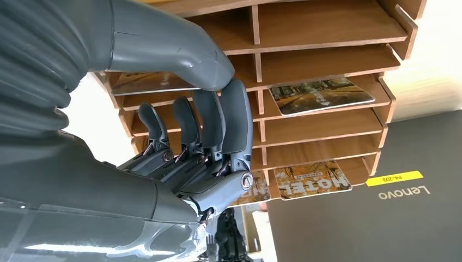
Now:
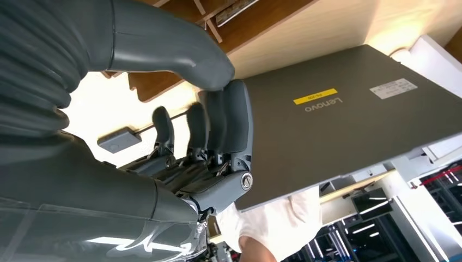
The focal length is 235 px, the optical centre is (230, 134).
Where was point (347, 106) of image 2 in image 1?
[437, 202]
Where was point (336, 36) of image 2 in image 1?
[427, 101]
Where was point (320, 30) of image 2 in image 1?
[406, 96]
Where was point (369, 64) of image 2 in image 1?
out of view
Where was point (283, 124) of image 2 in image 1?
[350, 211]
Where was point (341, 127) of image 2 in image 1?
[426, 234]
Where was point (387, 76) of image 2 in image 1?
out of view
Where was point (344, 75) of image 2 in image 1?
[434, 153]
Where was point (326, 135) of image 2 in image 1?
[405, 240]
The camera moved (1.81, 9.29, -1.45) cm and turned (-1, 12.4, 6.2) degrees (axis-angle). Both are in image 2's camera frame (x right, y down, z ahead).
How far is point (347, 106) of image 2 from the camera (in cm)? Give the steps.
Same point in image 1: (437, 202)
Lens distortion: small
Corrected for the turn = (437, 202) rotated by (1, -12.4, -6.2) degrees = (364, 171)
Disparity in y = 171 - 106 = 65 px
Pixels from centre = 171 - 134 = 37 px
Depth = (focal length * move down - pixels from centre * move ahead) / disparity = (235 * 9.29 - 37 * (-1.45)) / 65 = (2183.15 - (-53.65)) / 65 = 2236.8 / 65 = 34.4 cm
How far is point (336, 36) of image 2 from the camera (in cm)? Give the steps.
Same point in image 1: (427, 101)
Lens distortion: small
Corrected for the turn = (427, 101) rotated by (1, -12.4, -6.2) degrees = (349, 86)
Disparity in y = 86 - 36 = 50 px
Pixels from centre = 86 - 134 = -48 px
Depth = (focal length * move down - pixels from centre * move ahead) / disparity = (235 * 9.29 - (-48) * (-1.45)) / 50 = (2183.15 - 69.6) / 50 = 2113.55 / 50 = 42.3 cm
